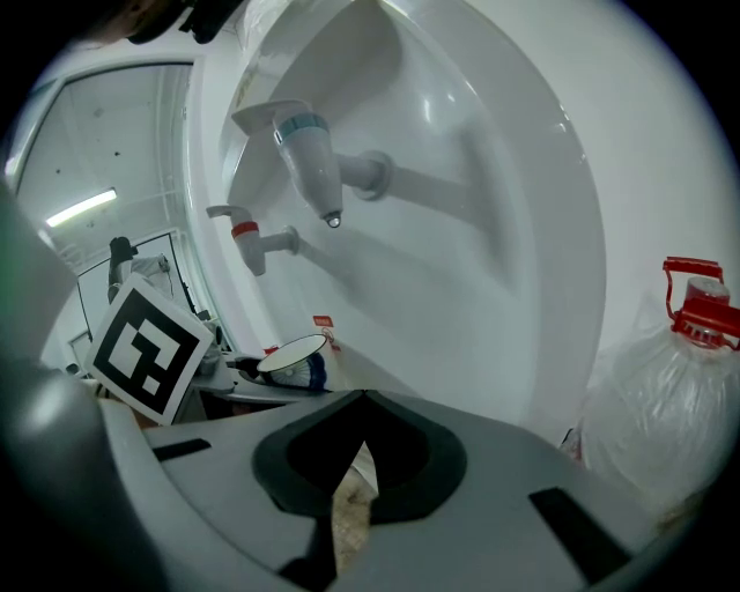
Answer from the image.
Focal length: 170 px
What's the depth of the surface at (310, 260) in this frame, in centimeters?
15.4 cm
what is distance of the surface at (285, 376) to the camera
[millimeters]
128 mm
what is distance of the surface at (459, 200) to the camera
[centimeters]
6.9 cm
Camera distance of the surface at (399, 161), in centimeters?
7.7 cm
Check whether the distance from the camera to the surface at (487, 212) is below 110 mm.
yes
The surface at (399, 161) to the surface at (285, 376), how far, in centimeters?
16.8 cm
